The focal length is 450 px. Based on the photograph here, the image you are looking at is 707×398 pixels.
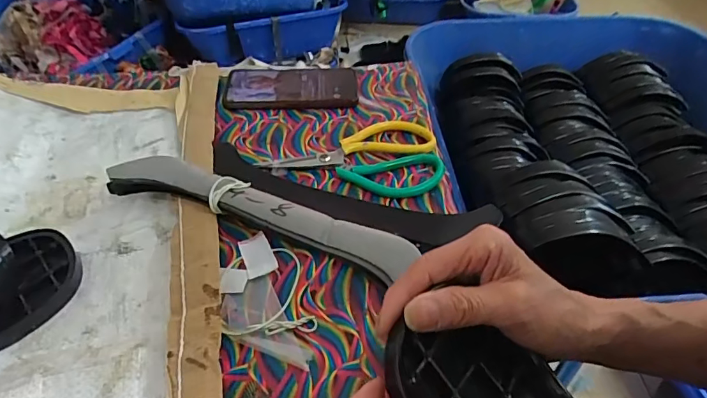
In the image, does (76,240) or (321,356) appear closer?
(321,356)

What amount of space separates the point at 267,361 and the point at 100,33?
174.0 centimetres

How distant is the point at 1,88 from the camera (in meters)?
0.528

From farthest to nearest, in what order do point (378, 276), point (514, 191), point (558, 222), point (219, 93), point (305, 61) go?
1. point (305, 61)
2. point (219, 93)
3. point (514, 191)
4. point (558, 222)
5. point (378, 276)

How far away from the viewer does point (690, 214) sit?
61.7 cm

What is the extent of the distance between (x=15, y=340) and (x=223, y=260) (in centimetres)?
16.0

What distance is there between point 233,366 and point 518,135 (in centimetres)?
57.0

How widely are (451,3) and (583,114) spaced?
6.503ft

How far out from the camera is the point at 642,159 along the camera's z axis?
0.694 metres

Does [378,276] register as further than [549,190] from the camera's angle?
No

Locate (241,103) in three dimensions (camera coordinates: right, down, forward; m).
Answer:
(-0.135, -0.114, 0.536)

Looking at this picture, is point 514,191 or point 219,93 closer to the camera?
point 514,191

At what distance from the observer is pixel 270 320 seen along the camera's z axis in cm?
34.4

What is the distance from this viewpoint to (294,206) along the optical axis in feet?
1.352

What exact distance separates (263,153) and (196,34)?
4.007 feet

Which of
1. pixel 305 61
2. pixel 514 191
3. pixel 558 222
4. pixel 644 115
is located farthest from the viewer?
pixel 305 61

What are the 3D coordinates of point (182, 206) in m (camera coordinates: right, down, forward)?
(-0.157, 0.007, 0.406)

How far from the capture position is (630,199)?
62.9 cm

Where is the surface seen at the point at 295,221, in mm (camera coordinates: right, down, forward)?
(-52, 20, 398)

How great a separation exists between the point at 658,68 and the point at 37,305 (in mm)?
965

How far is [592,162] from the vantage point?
684mm

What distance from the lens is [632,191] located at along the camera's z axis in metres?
0.639

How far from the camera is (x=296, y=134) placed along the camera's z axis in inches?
20.25
